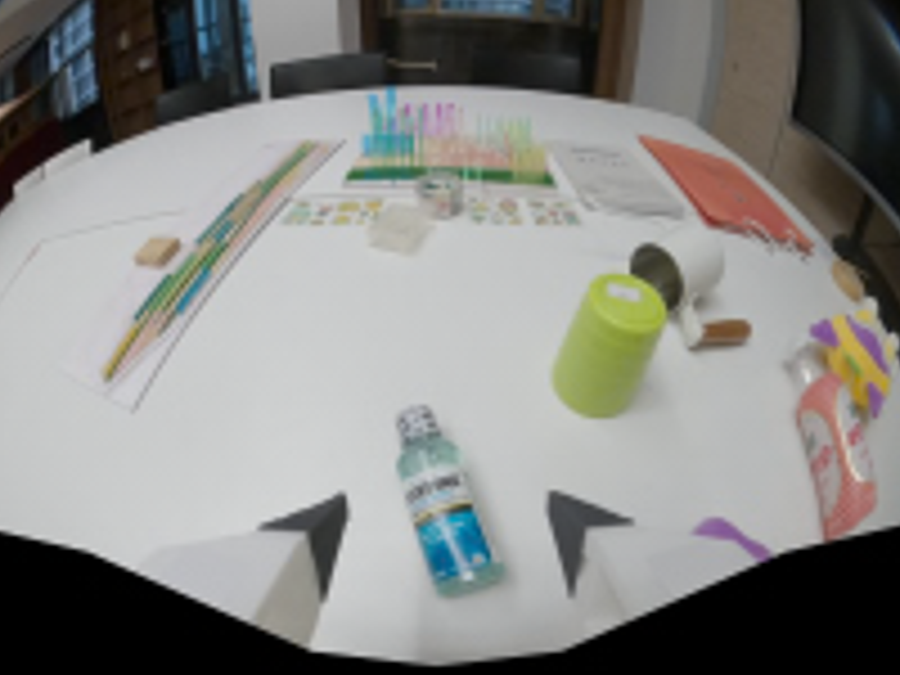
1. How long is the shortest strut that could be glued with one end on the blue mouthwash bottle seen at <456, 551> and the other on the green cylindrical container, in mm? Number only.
95
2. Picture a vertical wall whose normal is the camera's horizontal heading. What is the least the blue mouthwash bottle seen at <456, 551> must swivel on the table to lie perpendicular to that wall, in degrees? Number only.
21
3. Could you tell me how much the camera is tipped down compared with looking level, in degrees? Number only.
48
